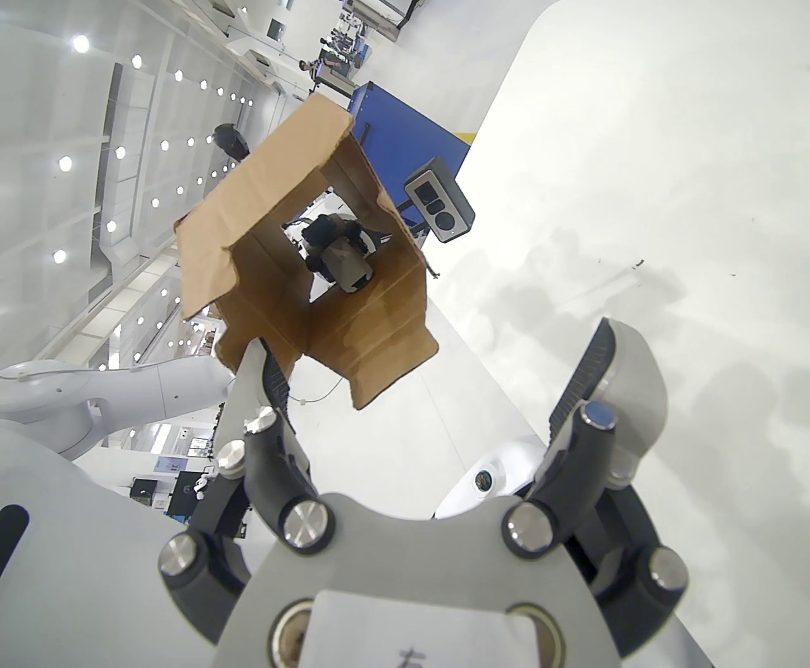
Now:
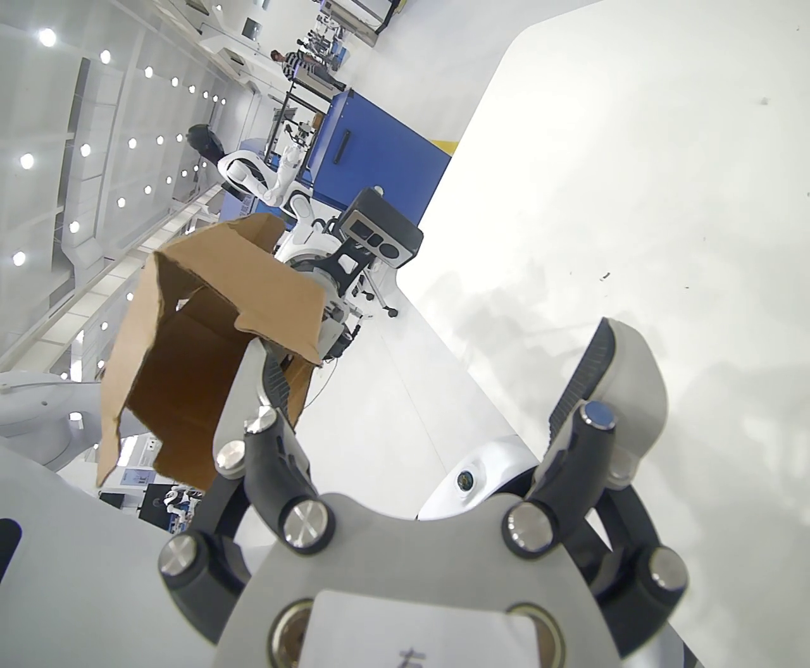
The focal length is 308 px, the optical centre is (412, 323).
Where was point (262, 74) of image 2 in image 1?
[287, 75]
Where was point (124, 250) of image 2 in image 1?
[159, 248]
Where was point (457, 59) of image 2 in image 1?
[481, 48]
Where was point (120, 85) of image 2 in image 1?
[152, 88]
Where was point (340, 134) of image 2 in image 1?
[360, 127]
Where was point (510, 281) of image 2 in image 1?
[532, 269]
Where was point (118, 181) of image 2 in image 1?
[152, 182]
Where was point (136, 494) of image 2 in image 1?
[168, 481]
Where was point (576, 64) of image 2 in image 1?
[605, 36]
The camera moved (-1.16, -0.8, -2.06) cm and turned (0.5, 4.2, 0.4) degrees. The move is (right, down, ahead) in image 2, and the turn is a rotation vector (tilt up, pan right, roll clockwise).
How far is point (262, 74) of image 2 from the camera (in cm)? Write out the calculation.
Same point in image 1: (287, 75)
Lens distortion: too large to triangulate
Depth by eye ≈ 519.6 cm
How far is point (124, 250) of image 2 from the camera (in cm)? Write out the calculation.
Same point in image 1: (159, 248)
Lens distortion: too large to triangulate
Depth by eye ≈ 511.7 cm
